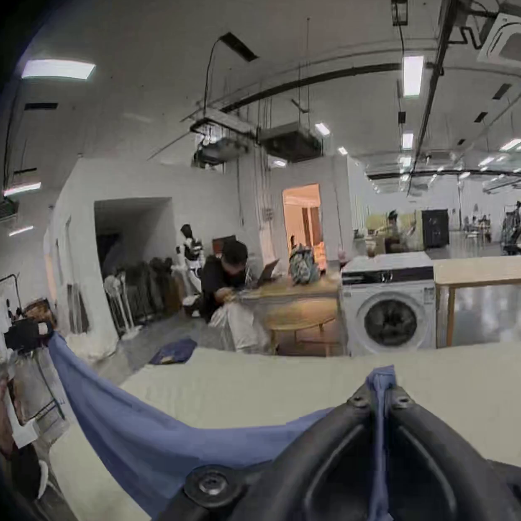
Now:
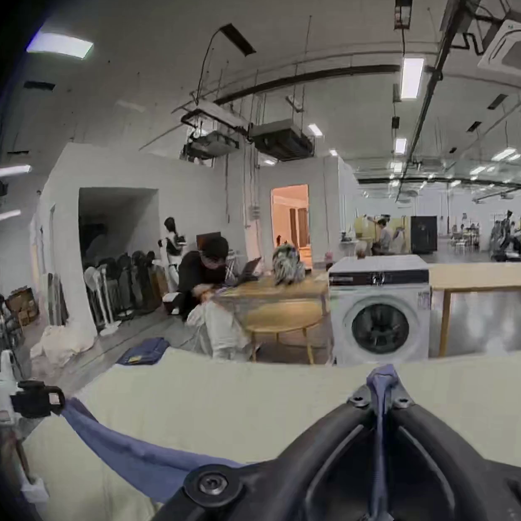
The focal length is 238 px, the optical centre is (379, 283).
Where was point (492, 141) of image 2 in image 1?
[499, 131]
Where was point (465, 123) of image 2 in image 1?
[472, 114]
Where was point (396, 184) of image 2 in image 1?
[406, 179]
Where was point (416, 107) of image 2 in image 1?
[420, 103]
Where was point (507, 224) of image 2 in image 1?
[517, 215]
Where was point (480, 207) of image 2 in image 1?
[492, 198]
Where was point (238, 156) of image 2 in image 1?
[248, 159]
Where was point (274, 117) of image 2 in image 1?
[281, 120]
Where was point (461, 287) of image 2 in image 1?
[465, 282]
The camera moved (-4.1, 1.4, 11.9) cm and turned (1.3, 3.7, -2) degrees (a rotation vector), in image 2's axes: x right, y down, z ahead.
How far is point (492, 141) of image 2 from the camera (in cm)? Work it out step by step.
Same point in image 1: (499, 131)
Lens distortion: too large to triangulate
Estimated depth ≈ 657.3 cm
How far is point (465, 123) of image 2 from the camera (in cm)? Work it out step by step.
Same point in image 1: (472, 114)
Lens distortion: too large to triangulate
Estimated depth ≈ 719.9 cm
